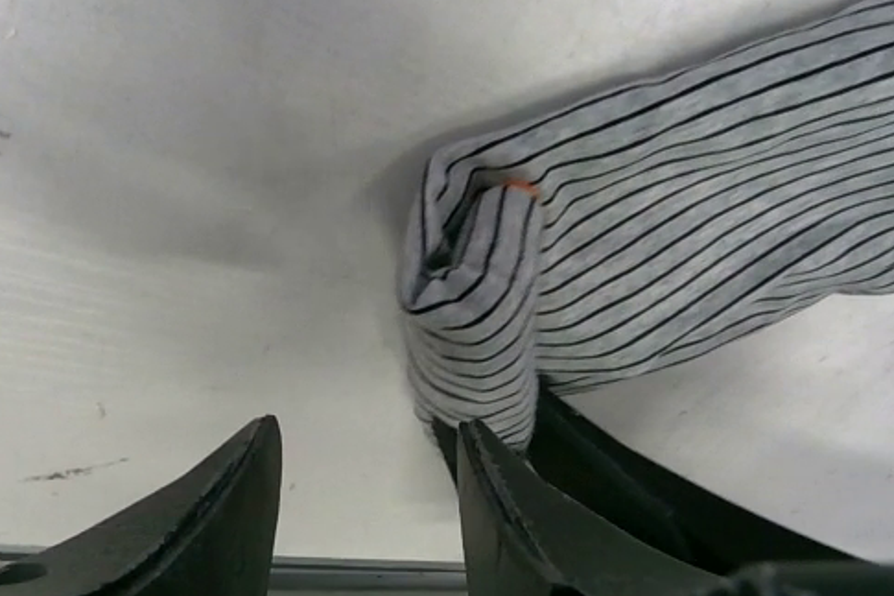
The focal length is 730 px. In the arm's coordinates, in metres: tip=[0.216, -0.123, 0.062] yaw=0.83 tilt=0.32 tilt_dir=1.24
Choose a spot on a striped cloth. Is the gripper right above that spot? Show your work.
Striped cloth: at (598, 242)
Going straight down, the gripper lands at: (320, 279)
Error right in the picture ~ 0.074 m
Error up in the picture ~ 0.003 m
Picture right, in the arm's axes = (cos(yaw), sin(yaw)) = (cos(0.83), sin(0.83)) = (0.675, 0.738)
Picture up, in the arm's axes = (-sin(yaw), cos(yaw)) = (-0.738, 0.675)
Move = error right * picture right + error up * picture up = 0.074 * (0.675, 0.738) + 0.003 * (-0.738, 0.675) = (0.048, 0.057) m
New position = tip + move = (0.216, -0.123) + (0.048, 0.057) = (0.264, -0.066) m
Length of the move = sqrt(0.048**2 + 0.057**2) = 0.075 m
Lined up (within 0.02 m)? 0.075 >= 0.02, so no
